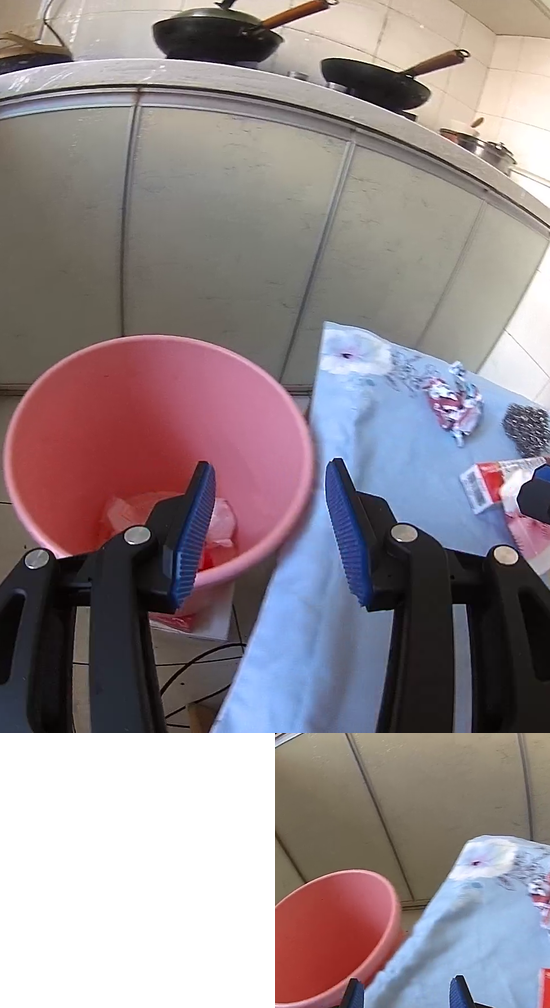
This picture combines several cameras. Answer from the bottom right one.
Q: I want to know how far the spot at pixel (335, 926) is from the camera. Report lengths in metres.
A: Maybe 0.442 metres.
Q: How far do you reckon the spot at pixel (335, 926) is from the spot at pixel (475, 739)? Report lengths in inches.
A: I get 20.0 inches.
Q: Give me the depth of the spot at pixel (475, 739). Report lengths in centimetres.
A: Somewhere near 59.4 centimetres.
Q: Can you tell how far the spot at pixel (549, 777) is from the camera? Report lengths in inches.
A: That's 23.8 inches.
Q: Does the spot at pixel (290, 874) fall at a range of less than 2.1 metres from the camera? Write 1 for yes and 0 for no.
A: 1
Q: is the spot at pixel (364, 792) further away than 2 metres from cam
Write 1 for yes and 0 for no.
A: 0
